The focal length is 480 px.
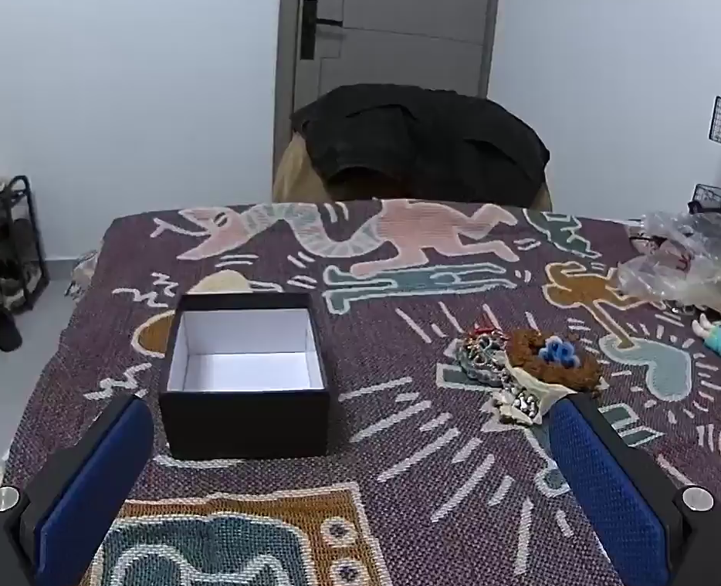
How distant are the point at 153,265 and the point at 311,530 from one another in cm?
36.4

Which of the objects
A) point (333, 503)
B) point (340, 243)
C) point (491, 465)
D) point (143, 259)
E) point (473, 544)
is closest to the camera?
point (473, 544)

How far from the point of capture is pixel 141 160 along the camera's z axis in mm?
1636

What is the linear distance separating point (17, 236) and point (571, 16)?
2149 mm

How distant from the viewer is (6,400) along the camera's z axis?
1162mm

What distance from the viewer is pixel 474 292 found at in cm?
51.3

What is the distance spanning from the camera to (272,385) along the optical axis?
35.5 cm

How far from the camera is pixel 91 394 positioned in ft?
1.02

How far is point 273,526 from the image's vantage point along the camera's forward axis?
245 millimetres

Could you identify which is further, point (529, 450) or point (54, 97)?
point (54, 97)

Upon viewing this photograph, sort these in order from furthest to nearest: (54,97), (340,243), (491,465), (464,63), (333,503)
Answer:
(464,63) > (54,97) > (340,243) > (491,465) > (333,503)

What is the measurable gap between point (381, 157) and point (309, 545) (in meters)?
0.66

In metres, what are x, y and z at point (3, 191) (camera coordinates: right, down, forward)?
(-1.327, -0.353, 1.372)

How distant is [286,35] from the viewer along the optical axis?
1543mm

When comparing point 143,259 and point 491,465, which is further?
point 143,259

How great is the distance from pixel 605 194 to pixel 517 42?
746mm

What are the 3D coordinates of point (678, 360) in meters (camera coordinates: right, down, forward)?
(0.334, 0.077, 0.415)

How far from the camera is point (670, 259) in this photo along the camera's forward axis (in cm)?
53.8

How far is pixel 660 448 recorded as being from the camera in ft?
1.01

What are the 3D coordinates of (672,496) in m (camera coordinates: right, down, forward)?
(0.059, 0.039, 0.069)

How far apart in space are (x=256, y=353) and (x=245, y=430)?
114mm

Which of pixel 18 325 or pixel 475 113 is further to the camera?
pixel 18 325

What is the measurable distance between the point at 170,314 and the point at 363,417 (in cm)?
21.0
